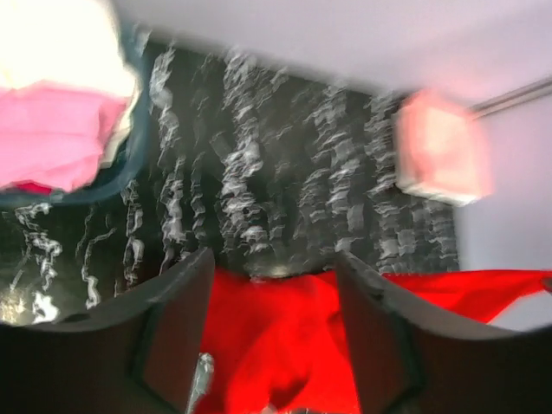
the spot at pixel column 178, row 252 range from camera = 0.520 metres
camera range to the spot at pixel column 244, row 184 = 0.591 metres
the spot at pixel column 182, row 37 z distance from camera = 0.548 metres
